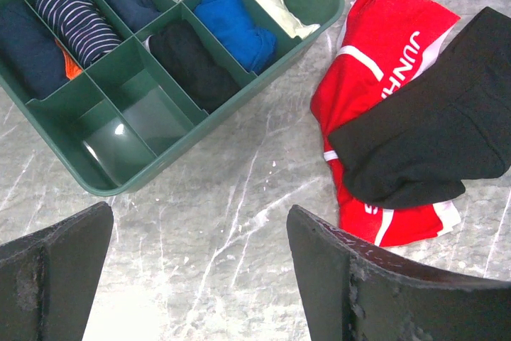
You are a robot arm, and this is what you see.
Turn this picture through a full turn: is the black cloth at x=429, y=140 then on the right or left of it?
right
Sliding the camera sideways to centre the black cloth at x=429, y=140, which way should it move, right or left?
right
